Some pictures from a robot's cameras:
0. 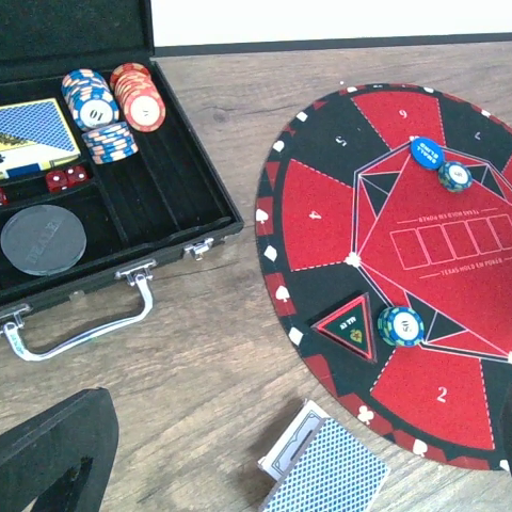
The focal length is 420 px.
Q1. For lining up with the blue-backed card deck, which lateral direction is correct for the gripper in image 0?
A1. Right

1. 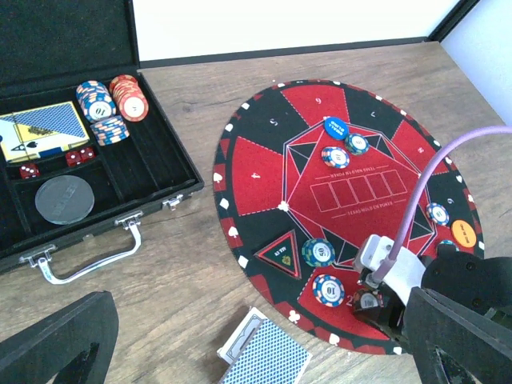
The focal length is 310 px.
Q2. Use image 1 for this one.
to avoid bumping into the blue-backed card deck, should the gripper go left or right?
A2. Right

